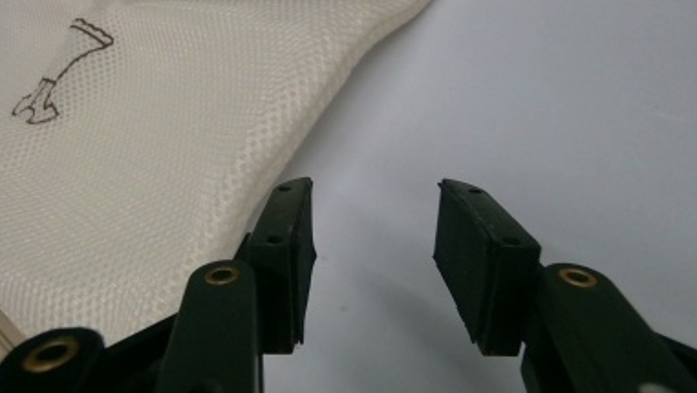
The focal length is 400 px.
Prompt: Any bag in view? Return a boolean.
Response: True

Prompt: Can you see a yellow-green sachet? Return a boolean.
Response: False

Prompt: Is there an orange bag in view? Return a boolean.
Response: False

